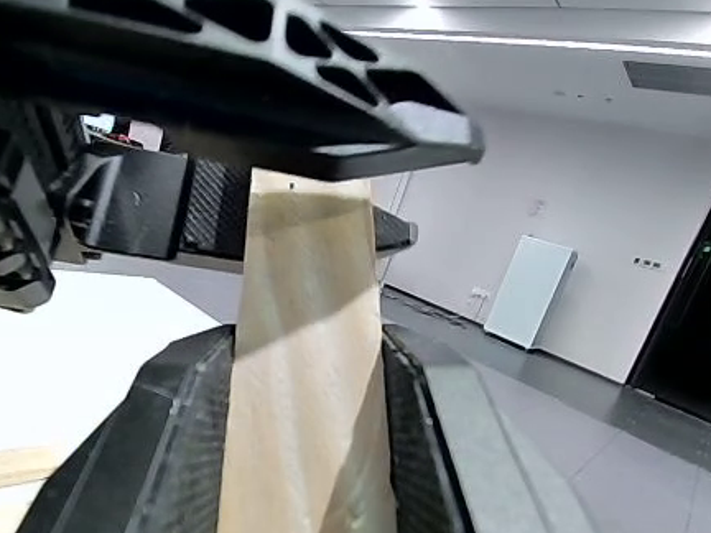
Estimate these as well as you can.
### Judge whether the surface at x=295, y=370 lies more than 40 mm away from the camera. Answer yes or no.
yes

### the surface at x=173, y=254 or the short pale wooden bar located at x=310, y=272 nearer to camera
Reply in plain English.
Between the surface at x=173, y=254 and the short pale wooden bar located at x=310, y=272, the one that comes first in depth is the short pale wooden bar located at x=310, y=272.

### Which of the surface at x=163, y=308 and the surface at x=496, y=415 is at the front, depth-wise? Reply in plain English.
Of the surface at x=496, y=415 and the surface at x=163, y=308, the one nearer the lens is the surface at x=496, y=415.

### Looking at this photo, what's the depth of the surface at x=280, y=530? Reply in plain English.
The surface at x=280, y=530 is at a depth of 77 mm.

